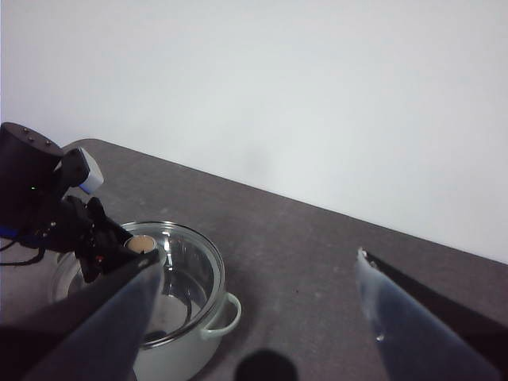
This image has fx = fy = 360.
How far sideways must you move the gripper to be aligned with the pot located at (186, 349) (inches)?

Left 3.8in

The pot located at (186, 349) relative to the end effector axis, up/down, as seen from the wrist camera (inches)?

Down 11.6in

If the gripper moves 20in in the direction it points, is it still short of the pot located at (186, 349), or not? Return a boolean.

False

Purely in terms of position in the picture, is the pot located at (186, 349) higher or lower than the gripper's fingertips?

Lower

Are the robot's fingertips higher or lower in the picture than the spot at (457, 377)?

Higher

